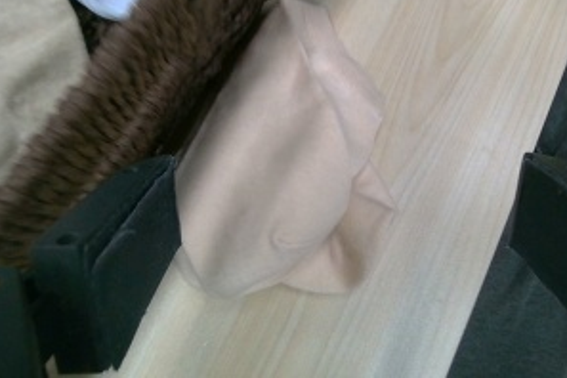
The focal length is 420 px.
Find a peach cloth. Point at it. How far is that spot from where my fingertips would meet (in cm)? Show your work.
Where the fingertips would meet: pixel (340, 176), depth ≈ 11.4 cm
Peach cloth: pixel (283, 157), depth ≈ 20.3 cm
Ahead = object depth - fingertip depth = 20.3 - 11.4 = 8.9 cm
Right of the fingertips ≈ -2.0 cm
Down from the fingertips ≈ -0.3 cm
Straight-line distance = sqrt(ahead^2 + right^2 + down^2) = sqrt(8.9^2 + (-2.0)^2 + (-0.3)^2) = 9.1 cm
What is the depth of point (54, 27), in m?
0.18
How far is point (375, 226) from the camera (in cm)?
20.7
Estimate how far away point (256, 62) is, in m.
0.20
